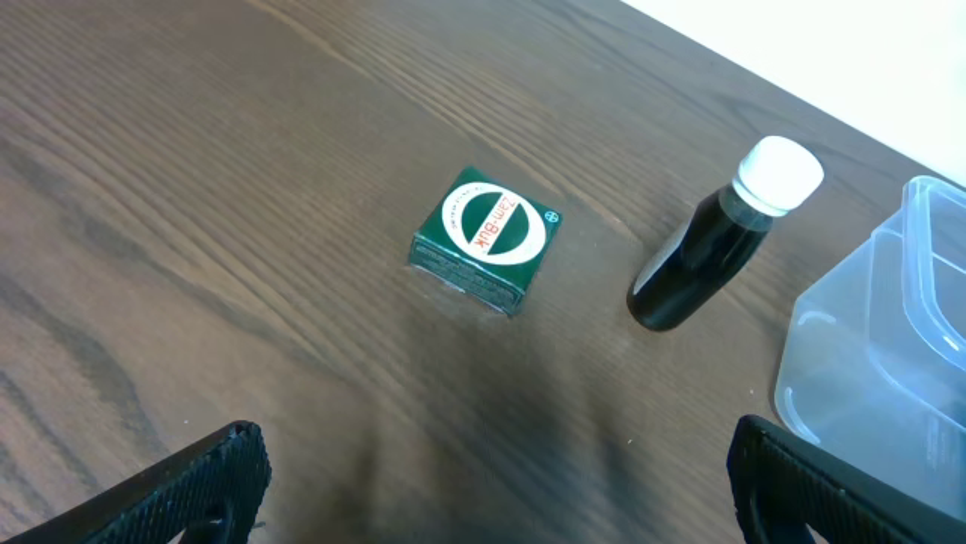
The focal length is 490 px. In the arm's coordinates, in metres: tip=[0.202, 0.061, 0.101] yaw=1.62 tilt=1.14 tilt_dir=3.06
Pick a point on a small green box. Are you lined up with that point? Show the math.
Small green box: pixel (485, 236)
Going straight down, the gripper lands: below the image
Error right in the image ≈ 0.023 m
Error up in the image ≈ 0.137 m
Image right, in the arm's axes = (cos(yaw), sin(yaw)) = (cos(1.62), sin(1.62)) = (-0.049, 0.999)
Image up, in the arm's axes = (-sin(yaw), cos(yaw)) = (-0.999, -0.049)
Move = error right · image right + error up · image up = 0.023 · (-0.049, 0.999) + 0.137 · (-0.999, -0.049) = (-0.138, 0.016) m
New position = tip + move = (0.202, 0.061) + (-0.138, 0.016) = (0.064, 0.077) m
Length of the move = √((-0.138)² + 0.016²) = 0.139 m
Lined up (within 0.02 m)? 0.139 ≥ 0.02, so no
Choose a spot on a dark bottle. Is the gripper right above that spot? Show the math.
Dark bottle: pixel (710, 248)
Going straight down, the gripper lands: below the image
Error right in the image ≈ 0.122 m
Error up in the image ≈ 0.120 m
Image right, in the arm's axes = (cos(yaw), sin(yaw)) = (cos(1.62), sin(1.62)) = (-0.049, 0.999)
Image up, in the arm's axes = (-sin(yaw), cos(yaw)) = (-0.999, -0.049)
Move = error right · image right + error up · image up = 0.122 · (-0.049, 0.999) + 0.120 · (-0.999, -0.049) = (-0.126, 0.116) m
New position = tip + move = (0.202, 0.061) + (-0.126, 0.116) = (0.076, 0.177) m
Length of the move = √((-0.126)² + 0.116²) = 0.171 m
Lined up (within 0.02 m)? 0.171 ≥ 0.02, so no
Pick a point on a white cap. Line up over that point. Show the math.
White cap: pixel (779, 176)
Going straight down, the gripper lands: below the image
Error right in the image ≈ 0.127 m
Error up in the image ≈ 0.125 m
Image right, in the arm's axes = (cos(yaw), sin(yaw)) = (cos(1.62), sin(1.62)) = (-0.049, 0.999)
Image up, in the arm's axes = (-sin(yaw), cos(yaw)) = (-0.999, -0.049)
Move = error right · image right + error up · image up = 0.127 · (-0.049, 0.999) + 0.125 · (-0.999, -0.049) = (-0.131, 0.121) m
New position = tip + move = (0.202, 0.061) + (-0.131, 0.121) = (0.071, 0.182) m
Length of the move = √((-0.131)² + 0.121²) = 0.178 m
Lined up already (within 0.02 m)? 0.178 ≥ 0.02, so no
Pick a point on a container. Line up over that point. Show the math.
Container: pixel (870, 387)
Going straight down, the gripper lands: below the image
Error right in the image ≈ 0.198 m
Error up in the image ≈ 0.064 m
Image right, in the arm's axes = (cos(yaw), sin(yaw)) = (cos(1.62), sin(1.62)) = (-0.049, 0.999)
Image up, in the arm's axes = (-sin(yaw), cos(yaw)) = (-0.999, -0.049)
Move = error right · image right + error up · image up = 0.198 · (-0.049, 0.999) + 0.064 · (-0.999, -0.049) = (-0.074, 0.195) m
New position = tip + move = (0.202, 0.061) + (-0.074, 0.195) = (0.128, 0.256) m
Length of the move = √((-0.074)² + 0.195²) = 0.209 m
Lined up already (within 0.02 m)? 0.209 ≥ 0.02, so no
